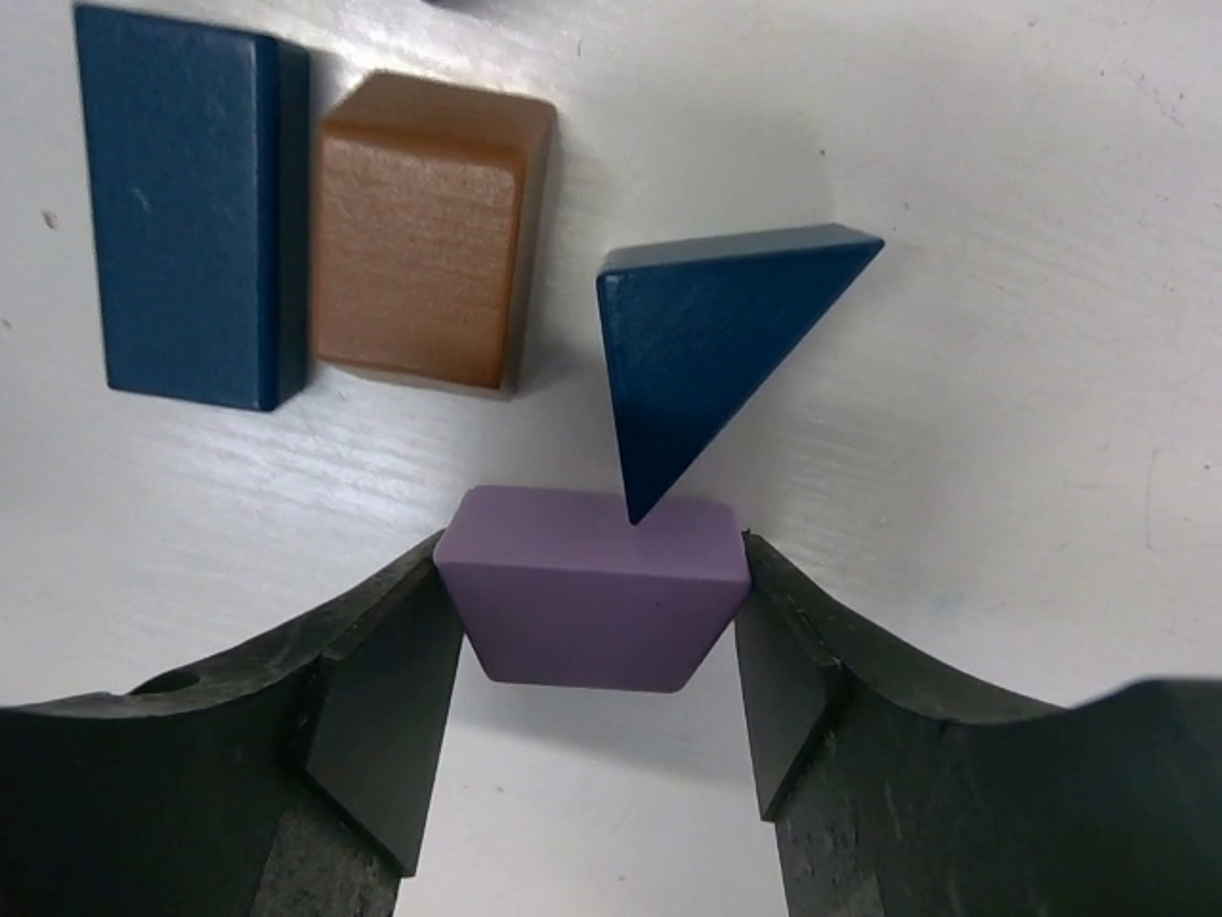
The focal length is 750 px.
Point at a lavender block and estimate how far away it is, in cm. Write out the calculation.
Position in the image: (575, 597)
Opposite edges: (443, 579), (741, 601)
Apparent span = √((741 − 443)² + (601 − 579)²) = 299 px
Physical span ≈ 4.9 cm
Depth = focal length × physical span ÷ apparent span = 750 × 4.9 ÷ 299 = 12.3 cm
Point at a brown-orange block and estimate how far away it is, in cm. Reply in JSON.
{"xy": [430, 167], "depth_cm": 10.5}
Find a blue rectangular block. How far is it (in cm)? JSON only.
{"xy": [197, 109], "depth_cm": 11.1}
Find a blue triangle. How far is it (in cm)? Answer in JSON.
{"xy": [701, 316], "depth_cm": 10.7}
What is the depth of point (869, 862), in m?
0.069
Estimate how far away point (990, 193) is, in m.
0.128
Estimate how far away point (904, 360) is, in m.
0.139
